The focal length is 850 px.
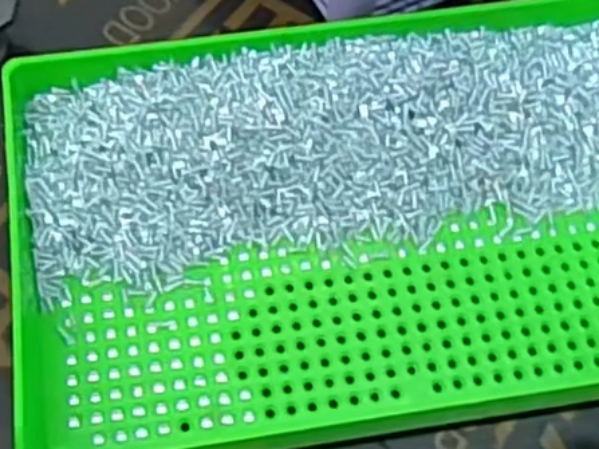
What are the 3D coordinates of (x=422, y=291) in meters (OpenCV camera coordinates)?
(0.043, 0.023, 0.300)

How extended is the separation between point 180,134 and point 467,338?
0.121m

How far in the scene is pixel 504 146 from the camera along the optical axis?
12.25 inches

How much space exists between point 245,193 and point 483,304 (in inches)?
3.58

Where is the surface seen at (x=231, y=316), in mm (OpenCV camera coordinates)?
(-24, 32, 292)

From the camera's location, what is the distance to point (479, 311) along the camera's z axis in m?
0.298

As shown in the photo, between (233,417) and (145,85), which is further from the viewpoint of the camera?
(145,85)

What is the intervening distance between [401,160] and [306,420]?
9.7 centimetres

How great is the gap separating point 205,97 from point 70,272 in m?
0.078

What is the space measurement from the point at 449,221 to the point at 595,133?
2.50 inches

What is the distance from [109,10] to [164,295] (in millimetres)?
142

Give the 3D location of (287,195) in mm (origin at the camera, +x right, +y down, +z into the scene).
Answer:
(-4, -10, 302)

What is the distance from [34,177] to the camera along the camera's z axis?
29.4 centimetres

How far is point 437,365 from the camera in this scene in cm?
28.9

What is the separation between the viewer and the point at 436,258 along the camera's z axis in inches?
12.06

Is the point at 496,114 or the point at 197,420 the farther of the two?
the point at 496,114

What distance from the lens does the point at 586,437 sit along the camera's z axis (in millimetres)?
293

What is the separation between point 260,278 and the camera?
0.299 metres

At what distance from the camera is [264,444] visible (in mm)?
277

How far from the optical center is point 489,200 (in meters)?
0.313

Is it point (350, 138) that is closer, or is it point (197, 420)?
point (197, 420)
